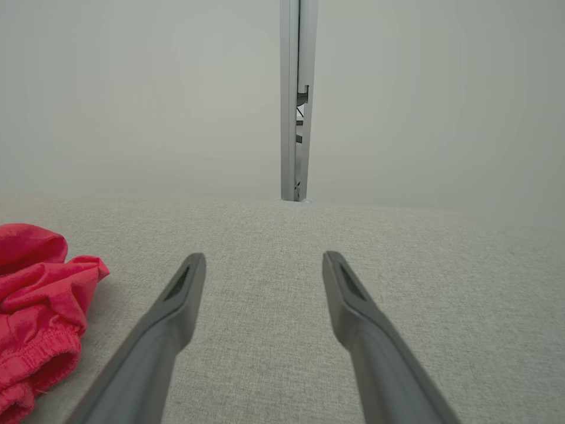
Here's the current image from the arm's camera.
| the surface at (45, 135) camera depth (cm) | 59.1 |
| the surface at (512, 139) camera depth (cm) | 51.9 |
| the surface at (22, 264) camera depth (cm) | 19.8 |
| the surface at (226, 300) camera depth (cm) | 23.6 |
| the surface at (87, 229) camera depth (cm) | 32.3 |
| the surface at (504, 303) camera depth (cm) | 25.1 |
